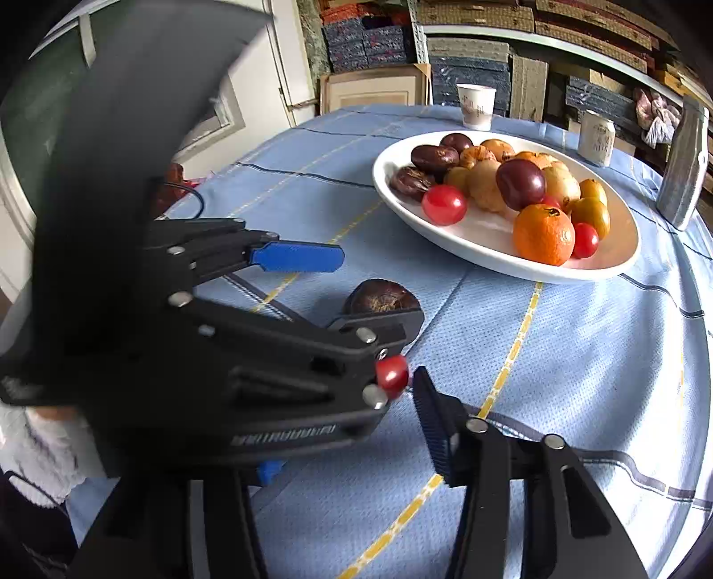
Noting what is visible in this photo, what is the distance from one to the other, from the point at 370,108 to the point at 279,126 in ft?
3.129

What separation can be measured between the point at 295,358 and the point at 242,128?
147.4 cm

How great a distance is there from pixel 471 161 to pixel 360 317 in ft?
0.682

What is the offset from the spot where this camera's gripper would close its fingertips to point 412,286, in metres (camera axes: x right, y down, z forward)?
(0.034, -0.048, 0.049)

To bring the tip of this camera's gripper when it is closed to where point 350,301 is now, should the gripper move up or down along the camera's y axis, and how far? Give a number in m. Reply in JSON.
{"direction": "up", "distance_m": 0.038}

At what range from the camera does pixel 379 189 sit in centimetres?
19.4

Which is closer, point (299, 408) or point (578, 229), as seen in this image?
point (299, 408)

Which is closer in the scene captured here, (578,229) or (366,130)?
(578,229)

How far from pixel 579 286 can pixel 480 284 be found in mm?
83

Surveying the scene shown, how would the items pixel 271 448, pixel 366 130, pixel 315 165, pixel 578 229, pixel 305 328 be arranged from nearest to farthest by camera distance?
pixel 271 448 → pixel 305 328 → pixel 578 229 → pixel 315 165 → pixel 366 130

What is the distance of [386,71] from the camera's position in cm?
99.8

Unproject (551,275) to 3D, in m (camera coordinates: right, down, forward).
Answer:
(0.107, -0.016, 0.125)

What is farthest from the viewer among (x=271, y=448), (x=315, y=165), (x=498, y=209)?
(x=315, y=165)

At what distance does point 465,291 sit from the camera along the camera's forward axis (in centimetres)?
16.9

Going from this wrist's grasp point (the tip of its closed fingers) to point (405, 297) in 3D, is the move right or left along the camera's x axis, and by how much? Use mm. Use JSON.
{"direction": "right", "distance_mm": 24}

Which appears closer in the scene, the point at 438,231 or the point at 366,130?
the point at 438,231

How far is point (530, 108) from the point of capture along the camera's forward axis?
0.821 metres

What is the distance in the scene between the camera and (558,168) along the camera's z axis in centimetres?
16.8

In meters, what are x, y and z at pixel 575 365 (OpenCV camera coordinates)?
(0.127, 0.036, 0.121)

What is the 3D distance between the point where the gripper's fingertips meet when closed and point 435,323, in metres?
0.058

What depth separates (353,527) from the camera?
91 mm

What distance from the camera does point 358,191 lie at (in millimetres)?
274

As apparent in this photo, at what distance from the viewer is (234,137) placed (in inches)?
42.48

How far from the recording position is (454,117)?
1.448 feet

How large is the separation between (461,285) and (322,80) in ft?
5.398

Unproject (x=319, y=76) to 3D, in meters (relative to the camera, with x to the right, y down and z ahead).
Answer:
(-0.230, -1.347, 1.199)
